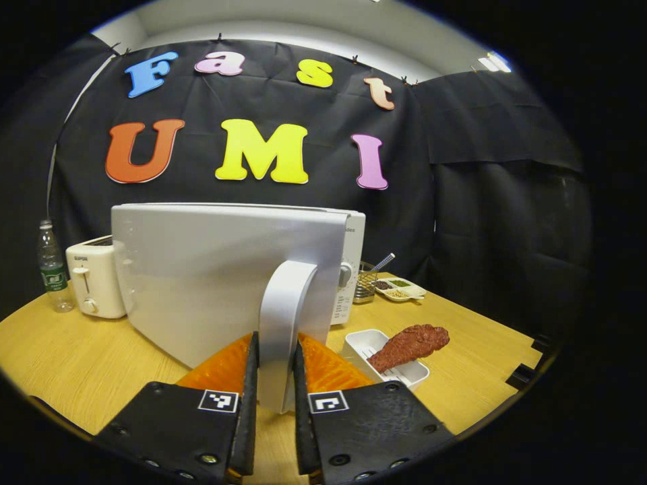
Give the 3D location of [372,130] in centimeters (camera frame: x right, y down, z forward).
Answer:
(24.4, -56.0, 83.0)

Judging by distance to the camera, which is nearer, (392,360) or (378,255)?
(392,360)

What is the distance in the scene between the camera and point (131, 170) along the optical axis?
463 mm

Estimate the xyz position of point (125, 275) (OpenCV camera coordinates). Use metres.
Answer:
(-0.245, 0.048, 0.182)

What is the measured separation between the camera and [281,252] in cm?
12.9

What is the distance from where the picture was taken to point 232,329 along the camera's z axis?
142 mm

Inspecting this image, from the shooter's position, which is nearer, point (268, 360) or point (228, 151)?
point (268, 360)

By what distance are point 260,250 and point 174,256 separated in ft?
0.284

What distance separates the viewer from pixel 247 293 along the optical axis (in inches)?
5.33

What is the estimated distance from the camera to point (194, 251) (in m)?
0.142

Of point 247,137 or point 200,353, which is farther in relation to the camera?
point 247,137

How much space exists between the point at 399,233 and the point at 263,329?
2.987 feet

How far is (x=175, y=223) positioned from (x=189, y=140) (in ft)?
2.130

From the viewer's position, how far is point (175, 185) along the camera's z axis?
55.6 centimetres

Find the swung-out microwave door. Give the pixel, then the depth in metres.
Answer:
(216, 276), 0.140 metres

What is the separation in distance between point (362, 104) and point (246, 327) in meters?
1.071

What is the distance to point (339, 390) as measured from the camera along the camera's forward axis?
0.226 ft

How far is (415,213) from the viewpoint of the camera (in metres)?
0.947
